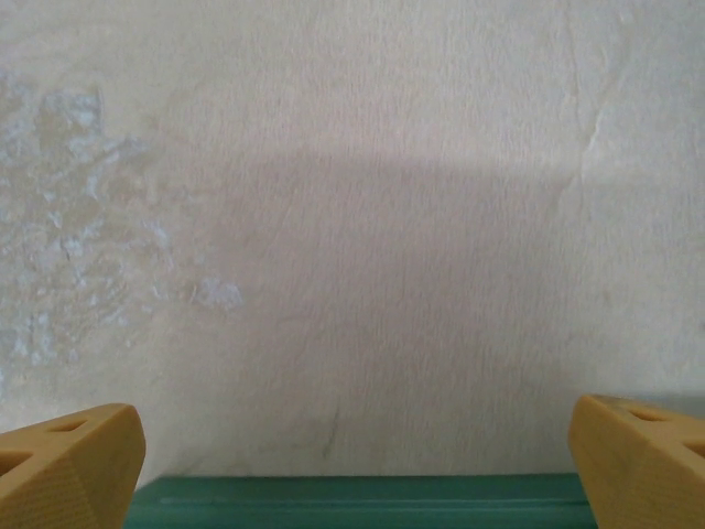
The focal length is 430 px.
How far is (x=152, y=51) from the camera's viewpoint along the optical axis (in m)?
0.139

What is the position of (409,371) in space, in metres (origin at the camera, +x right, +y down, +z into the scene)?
(0.017, 0.029, 0.119)

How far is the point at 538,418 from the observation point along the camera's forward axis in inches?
4.44

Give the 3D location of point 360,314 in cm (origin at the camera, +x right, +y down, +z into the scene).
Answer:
(0.3, 1.4, 12.2)

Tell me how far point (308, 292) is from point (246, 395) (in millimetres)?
35

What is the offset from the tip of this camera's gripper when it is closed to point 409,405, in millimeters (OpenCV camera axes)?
(15, 4, 25)

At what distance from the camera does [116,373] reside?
13.1 cm

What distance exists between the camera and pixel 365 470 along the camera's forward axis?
0.388 feet

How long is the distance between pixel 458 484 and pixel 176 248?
0.104 meters

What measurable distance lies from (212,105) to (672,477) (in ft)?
0.463

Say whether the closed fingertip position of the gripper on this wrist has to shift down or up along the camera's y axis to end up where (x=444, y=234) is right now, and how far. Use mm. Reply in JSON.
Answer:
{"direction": "up", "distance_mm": 43}

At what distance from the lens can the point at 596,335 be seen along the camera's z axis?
11.2 centimetres

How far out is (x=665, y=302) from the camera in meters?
0.110

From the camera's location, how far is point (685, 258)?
0.363 ft

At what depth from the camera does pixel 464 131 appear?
4.79 inches

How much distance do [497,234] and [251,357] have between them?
7.8cm

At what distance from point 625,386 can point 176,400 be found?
0.407 feet

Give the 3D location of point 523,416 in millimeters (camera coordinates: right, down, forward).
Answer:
(46, 40, 113)

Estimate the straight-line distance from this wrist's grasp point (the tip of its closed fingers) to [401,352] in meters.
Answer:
0.031

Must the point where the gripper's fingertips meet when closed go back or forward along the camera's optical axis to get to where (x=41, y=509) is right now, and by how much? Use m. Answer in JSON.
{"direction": "back", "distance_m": 0.027}

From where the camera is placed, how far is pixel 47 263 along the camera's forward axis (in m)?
0.138

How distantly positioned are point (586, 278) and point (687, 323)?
0.027 m
